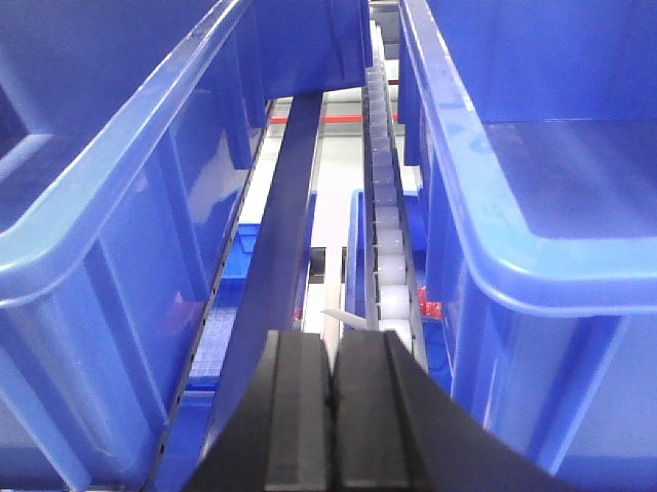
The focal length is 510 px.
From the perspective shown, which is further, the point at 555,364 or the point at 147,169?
the point at 147,169

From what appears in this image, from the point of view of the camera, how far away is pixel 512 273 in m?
0.150

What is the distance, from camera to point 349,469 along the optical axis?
0.071 m

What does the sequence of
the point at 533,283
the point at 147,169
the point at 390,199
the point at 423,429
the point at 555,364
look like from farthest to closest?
1. the point at 390,199
2. the point at 147,169
3. the point at 555,364
4. the point at 533,283
5. the point at 423,429

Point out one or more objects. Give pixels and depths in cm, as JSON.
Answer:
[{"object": "roller track", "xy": [389, 236], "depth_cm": 45.1}]

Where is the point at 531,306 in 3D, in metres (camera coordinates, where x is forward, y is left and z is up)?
(0.152, -0.060, -0.023)

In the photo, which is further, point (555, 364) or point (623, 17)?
point (623, 17)

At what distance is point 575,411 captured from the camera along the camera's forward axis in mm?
191

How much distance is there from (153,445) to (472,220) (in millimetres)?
221

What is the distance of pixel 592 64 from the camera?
0.546 metres

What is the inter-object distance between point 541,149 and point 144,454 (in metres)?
0.467

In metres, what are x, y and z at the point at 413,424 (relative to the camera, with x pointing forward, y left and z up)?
(0.076, -0.013, -0.029)

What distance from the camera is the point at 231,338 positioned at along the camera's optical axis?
0.329 meters

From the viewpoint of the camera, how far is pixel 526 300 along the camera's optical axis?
15.2cm

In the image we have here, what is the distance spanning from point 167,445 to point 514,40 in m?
0.496

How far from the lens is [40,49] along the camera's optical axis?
0.570 meters

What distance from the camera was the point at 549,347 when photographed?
0.179 metres

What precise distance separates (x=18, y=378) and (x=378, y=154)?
44.1 cm
